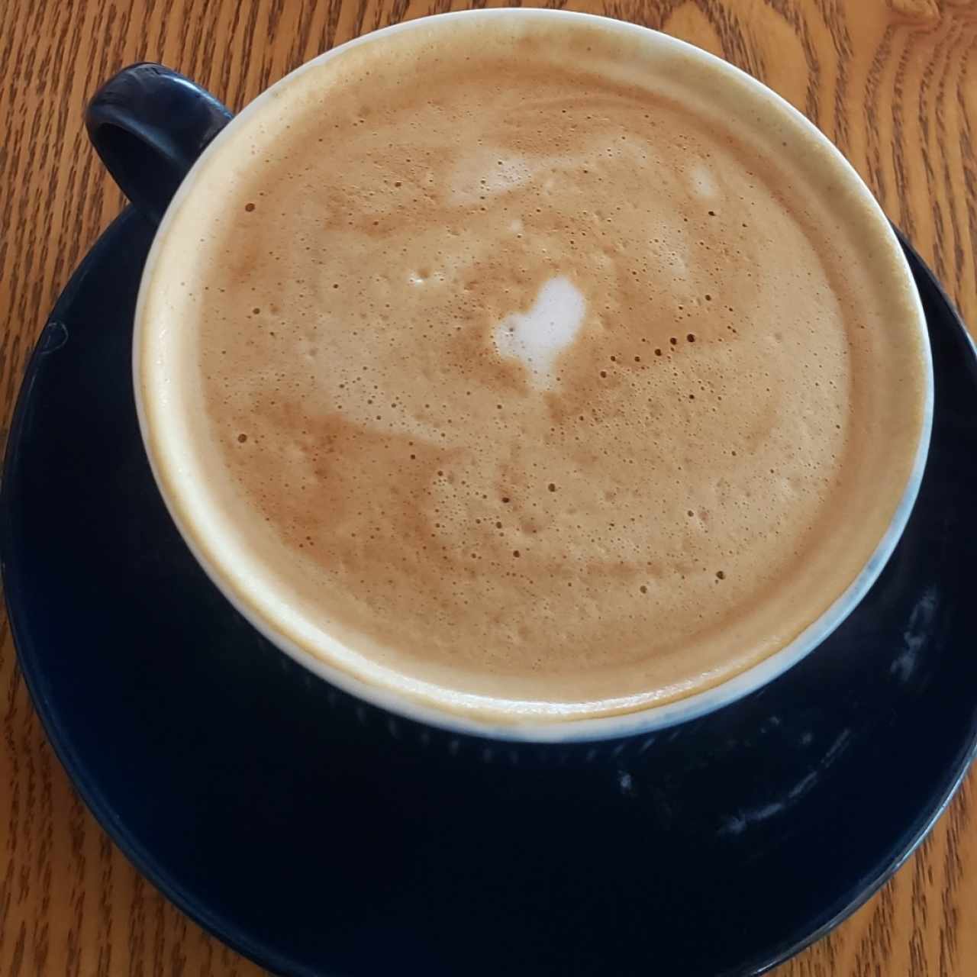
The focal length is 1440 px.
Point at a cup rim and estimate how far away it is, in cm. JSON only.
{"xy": [589, 723], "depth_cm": 17.7}
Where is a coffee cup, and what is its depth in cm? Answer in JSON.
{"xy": [520, 367], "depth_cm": 19.6}
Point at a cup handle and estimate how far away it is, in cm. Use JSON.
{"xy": [152, 131], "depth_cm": 20.3}
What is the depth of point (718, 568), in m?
0.190
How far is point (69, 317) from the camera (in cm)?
22.7
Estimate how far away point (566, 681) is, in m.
0.185
